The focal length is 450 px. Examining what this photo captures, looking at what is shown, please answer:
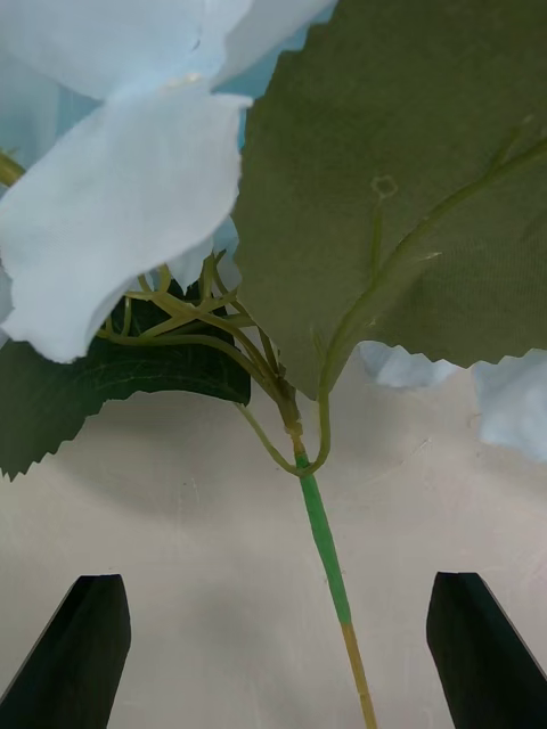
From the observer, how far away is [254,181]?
0.067 m

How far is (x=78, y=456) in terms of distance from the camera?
157mm

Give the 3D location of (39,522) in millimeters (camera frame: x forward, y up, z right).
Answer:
(156, -55, -80)

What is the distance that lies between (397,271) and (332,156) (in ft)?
0.118

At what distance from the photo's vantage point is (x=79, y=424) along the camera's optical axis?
92 millimetres

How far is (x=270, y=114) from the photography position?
6.1 centimetres

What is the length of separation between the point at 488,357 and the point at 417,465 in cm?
6.5

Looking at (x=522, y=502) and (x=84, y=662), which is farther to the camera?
(x=522, y=502)

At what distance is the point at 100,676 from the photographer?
0.092 m

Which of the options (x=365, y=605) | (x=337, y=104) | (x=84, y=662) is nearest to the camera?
(x=337, y=104)

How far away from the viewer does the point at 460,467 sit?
15.6 cm

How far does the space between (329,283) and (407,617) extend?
0.422 feet

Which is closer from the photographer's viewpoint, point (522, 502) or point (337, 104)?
point (337, 104)

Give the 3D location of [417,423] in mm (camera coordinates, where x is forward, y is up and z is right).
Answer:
(157, -20, 52)

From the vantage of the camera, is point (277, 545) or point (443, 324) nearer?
point (443, 324)

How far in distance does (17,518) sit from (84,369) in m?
0.090

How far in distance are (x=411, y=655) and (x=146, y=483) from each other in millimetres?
110

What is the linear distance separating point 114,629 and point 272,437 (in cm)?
7.5

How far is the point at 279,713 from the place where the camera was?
0.154m

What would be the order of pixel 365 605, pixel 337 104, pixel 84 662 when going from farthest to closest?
pixel 365 605, pixel 84 662, pixel 337 104

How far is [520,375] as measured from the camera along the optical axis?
112 mm

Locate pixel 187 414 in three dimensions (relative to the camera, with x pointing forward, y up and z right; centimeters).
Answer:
(15.7, -1.7, -2.8)

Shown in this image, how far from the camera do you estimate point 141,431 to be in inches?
6.17
